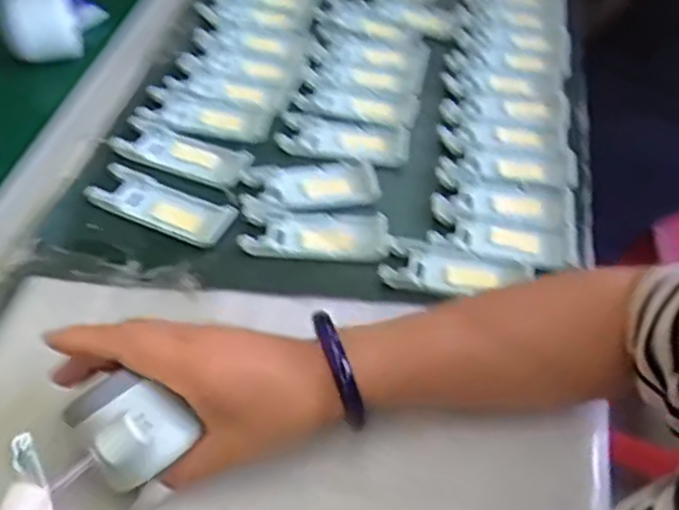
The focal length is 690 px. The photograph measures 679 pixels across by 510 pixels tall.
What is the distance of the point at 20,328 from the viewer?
0.44 metres

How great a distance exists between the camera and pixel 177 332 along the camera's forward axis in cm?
36.1

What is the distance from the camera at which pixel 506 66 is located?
2.196 ft

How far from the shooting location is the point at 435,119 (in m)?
0.61

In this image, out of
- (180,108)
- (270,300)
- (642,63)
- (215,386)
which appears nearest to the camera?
(215,386)

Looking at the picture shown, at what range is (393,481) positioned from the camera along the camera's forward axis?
14.98 inches

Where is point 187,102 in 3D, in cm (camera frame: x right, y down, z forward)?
(-13.4, -13.4, 61.2)

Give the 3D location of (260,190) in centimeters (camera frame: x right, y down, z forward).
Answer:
(-6.2, -5.0, 54.4)

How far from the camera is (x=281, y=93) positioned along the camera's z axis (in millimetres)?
621

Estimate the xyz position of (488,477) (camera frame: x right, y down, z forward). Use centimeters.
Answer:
(8.2, 12.3, 38.4)

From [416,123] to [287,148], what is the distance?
116 millimetres

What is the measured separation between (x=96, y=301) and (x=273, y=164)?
175mm

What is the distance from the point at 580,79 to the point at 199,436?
50.8 centimetres

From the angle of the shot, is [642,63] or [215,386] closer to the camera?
[215,386]

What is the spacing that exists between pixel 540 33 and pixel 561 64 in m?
0.07

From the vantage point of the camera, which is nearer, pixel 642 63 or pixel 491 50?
pixel 491 50

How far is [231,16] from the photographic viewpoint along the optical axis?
2.306 ft

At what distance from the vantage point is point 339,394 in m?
0.36

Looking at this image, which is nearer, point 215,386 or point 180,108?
point 215,386

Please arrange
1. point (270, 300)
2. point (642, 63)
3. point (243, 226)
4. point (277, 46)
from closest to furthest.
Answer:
point (270, 300)
point (243, 226)
point (277, 46)
point (642, 63)

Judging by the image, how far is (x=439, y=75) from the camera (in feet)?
2.13

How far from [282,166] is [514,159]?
0.630 ft

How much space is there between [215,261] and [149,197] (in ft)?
0.27
